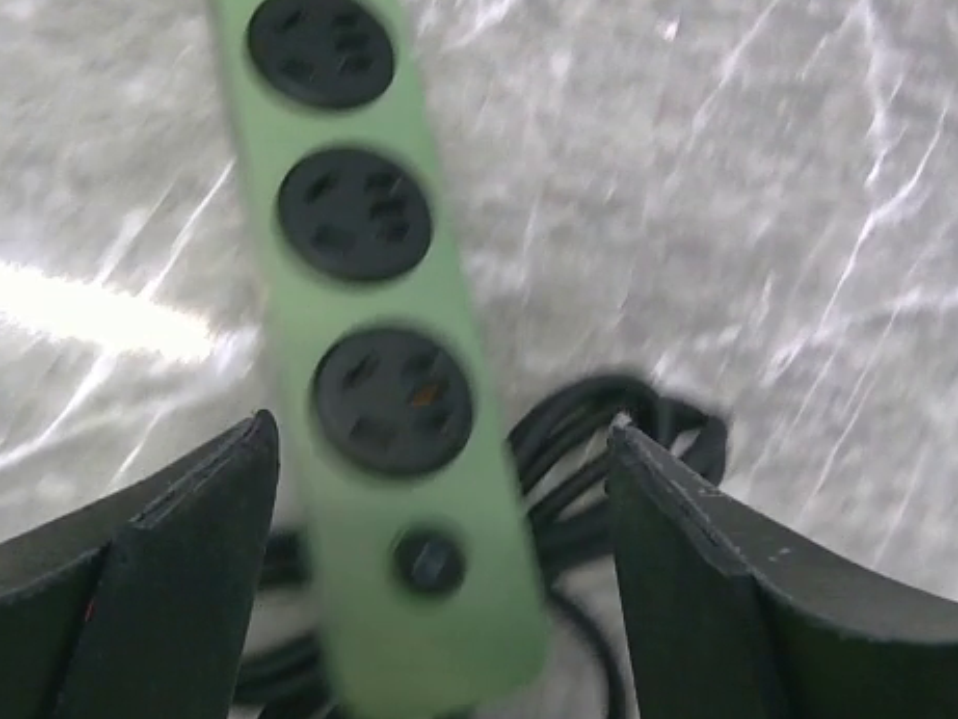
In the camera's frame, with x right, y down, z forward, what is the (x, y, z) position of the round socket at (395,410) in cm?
(-1.6, 1.4, 17.3)
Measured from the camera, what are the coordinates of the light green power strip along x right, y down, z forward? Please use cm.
(-1.2, 6.3, 16.4)
